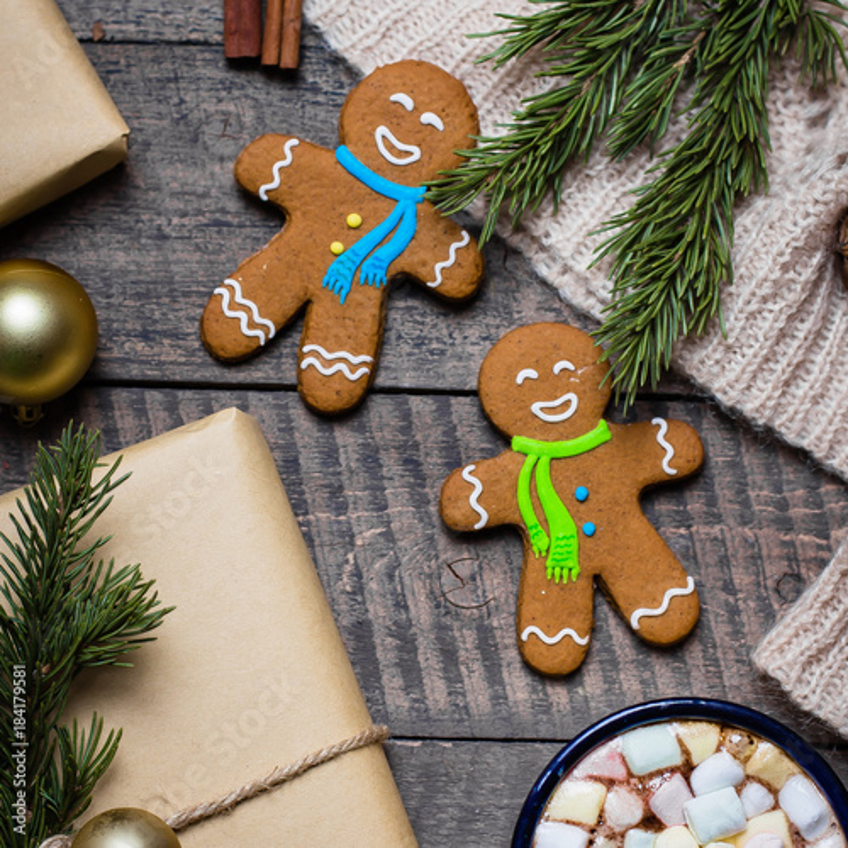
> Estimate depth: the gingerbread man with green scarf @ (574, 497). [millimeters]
370 mm
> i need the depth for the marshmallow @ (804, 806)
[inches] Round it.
14 in
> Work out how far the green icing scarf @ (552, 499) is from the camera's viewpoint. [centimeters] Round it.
37 cm
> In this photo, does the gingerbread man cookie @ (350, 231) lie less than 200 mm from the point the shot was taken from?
No
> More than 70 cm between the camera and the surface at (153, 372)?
No
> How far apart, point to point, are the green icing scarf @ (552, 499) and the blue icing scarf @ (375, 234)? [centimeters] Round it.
9 cm
